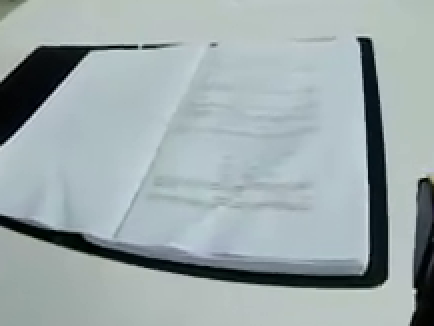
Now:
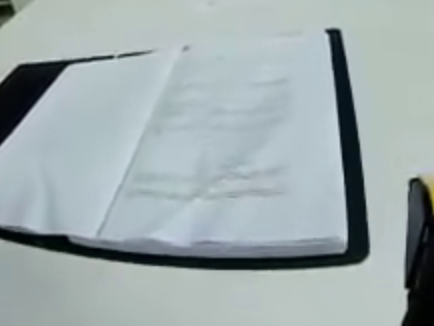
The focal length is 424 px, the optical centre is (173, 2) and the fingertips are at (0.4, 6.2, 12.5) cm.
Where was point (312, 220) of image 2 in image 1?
[335, 239]
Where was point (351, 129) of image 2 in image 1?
[377, 145]
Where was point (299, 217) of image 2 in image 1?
[322, 234]
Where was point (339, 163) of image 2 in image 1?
[364, 180]
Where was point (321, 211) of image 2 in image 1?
[344, 230]
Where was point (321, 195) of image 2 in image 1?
[345, 213]
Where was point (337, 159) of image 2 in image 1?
[363, 176]
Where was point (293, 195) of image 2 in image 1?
[317, 210]
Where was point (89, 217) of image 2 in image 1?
[106, 216]
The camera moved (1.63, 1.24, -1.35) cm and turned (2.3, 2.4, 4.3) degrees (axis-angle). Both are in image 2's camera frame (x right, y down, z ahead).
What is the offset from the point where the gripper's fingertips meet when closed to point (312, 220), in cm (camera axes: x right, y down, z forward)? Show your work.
Match in image 1: (335, 239)
Lens distortion: too large to triangulate
Estimated depth ≈ 24.9 cm
Right of the camera ≈ 9.4 cm
Down from the camera ≈ 14.8 cm
Offset = (right, down, depth) − fingertips = (9.4, 14.8, 24.9) − (0.4, 6.2, 12.5) = (9.0, 8.6, 12.4) cm
If I closed now, would that point be between the fingertips? no
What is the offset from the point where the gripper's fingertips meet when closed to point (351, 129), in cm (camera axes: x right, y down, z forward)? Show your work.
Match in image 1: (377, 145)
Lens distortion: too large to triangulate
Estimated depth ≈ 33.2 cm
Right of the camera ≈ 15.3 cm
Down from the camera ≈ 10.9 cm
Offset = (right, down, depth) − fingertips = (15.3, 10.9, 33.2) − (0.4, 6.2, 12.5) = (14.9, 4.7, 20.7) cm
If I closed now, would that point be between the fingertips? no
